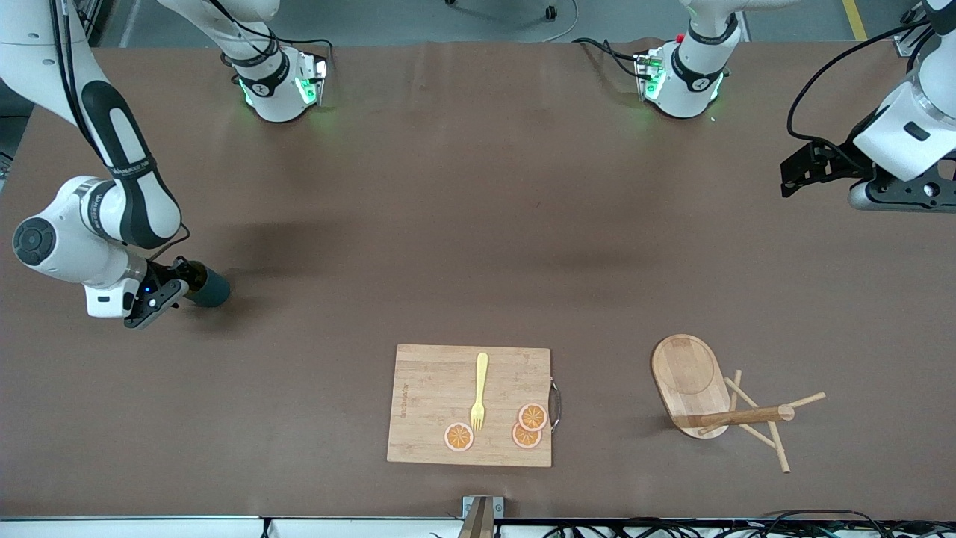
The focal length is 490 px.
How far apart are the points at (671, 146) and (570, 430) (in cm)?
74.9
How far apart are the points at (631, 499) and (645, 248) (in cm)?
53.9
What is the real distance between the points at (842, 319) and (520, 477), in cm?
78.4
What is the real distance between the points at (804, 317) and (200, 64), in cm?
165.4
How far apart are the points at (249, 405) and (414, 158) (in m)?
0.687
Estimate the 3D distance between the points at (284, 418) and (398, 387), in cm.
24.7
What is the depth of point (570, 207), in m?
1.191
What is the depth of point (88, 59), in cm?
68.5
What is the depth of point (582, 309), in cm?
110.0
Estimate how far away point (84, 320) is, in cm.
110.6
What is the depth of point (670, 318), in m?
1.087
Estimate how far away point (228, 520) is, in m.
0.966
